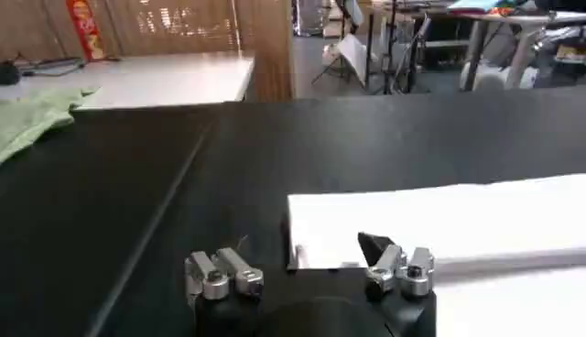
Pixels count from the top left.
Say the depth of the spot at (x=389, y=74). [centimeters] 232.8 cm.
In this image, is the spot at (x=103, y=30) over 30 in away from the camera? Yes.
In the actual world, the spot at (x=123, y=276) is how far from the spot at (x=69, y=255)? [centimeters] 7.0 cm.
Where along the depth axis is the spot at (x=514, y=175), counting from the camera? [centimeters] 36.9 cm.
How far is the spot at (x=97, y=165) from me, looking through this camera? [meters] 0.443 m.
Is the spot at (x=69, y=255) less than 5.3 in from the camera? No.
